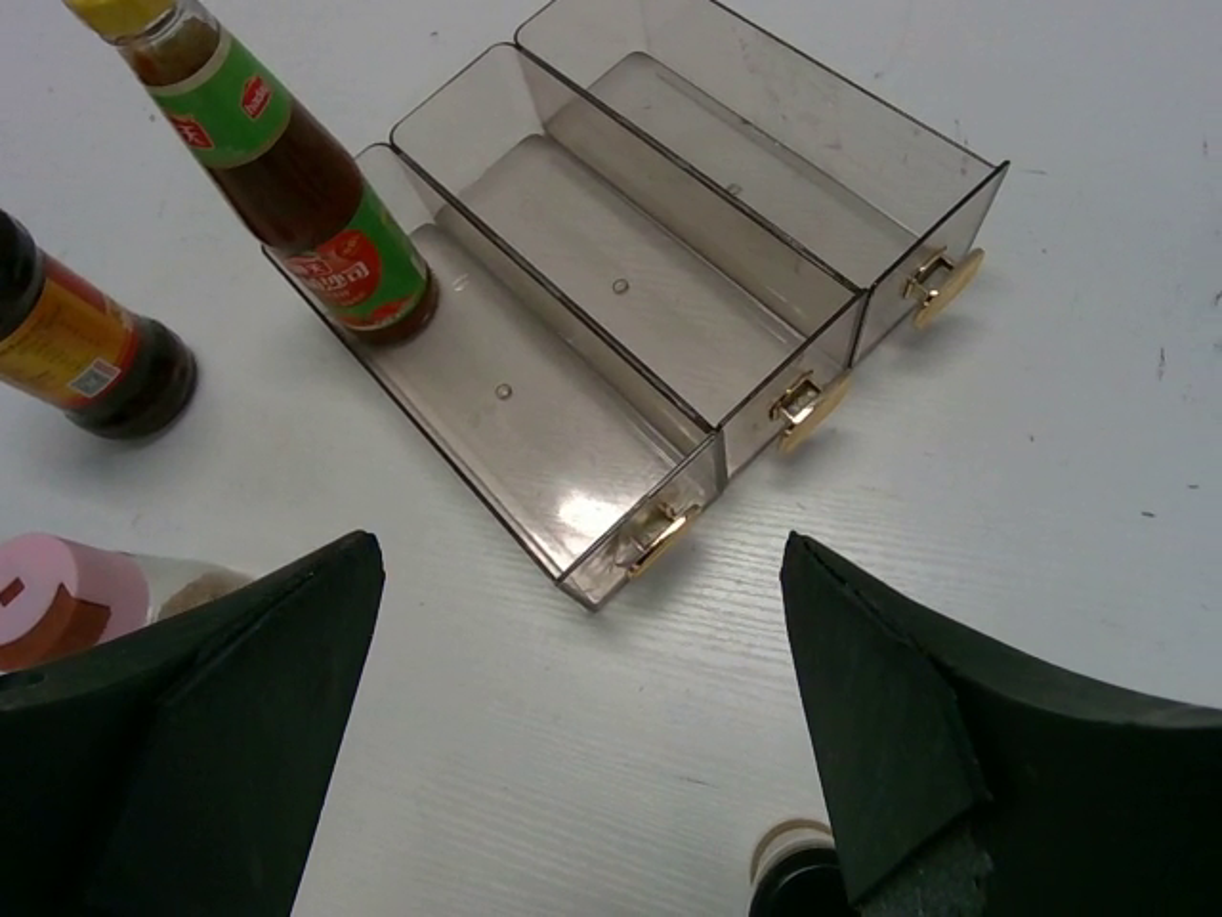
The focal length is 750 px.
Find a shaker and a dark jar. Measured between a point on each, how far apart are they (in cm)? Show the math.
Shaker: pixel (77, 595), depth ≈ 24.6 cm
Dark jar: pixel (86, 346), depth ≈ 33.3 cm
Difference in the image plane ≈ 11.4 cm
Depth difference = 33.3 − 24.6 = 8.7 cm
Distance = √(difference in the image plane² + depth difference²) = √(11.4² + 8.7²) = 14.3 cm
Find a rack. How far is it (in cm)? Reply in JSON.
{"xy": [686, 287], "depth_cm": 36.6}
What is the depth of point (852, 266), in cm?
35.6
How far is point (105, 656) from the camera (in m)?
0.084
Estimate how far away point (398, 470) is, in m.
0.360
